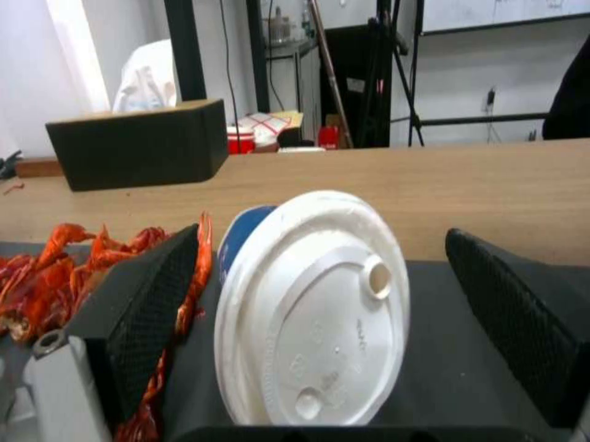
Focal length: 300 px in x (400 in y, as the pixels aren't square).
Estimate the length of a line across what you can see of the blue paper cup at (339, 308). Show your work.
True size ≈ 8.6 cm
Edge pixels: (218, 307), (409, 309)
Size in the image = √((409 − 218)² + (309 − 307)²) = 191 px
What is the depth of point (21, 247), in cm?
32.9
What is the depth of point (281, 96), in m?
1.512
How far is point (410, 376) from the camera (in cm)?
16.7
